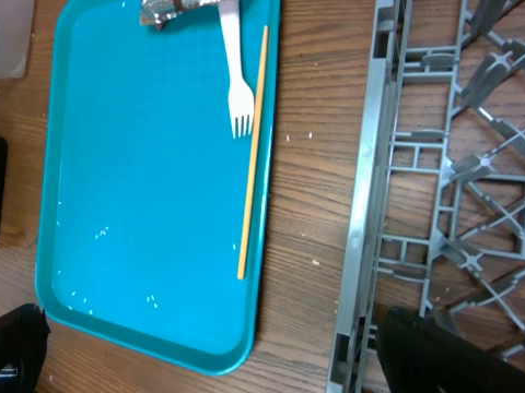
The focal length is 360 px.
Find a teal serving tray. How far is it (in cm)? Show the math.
Pixel: (138, 284)
Edge pixels: (142, 352), (168, 23)
Size in pixels = sqrt((168 - 142)^2 + (352 - 23)^2) = 330 px
Actual size ≈ 35.7 cm
Distance from the camera = focal length * actual size / size in pixels = 360 * 35.7 / 330 = 38.9 cm
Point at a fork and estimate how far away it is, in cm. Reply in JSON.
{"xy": [240, 91], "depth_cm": 33.7}
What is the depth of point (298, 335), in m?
0.32
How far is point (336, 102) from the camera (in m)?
0.31
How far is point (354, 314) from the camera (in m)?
0.20
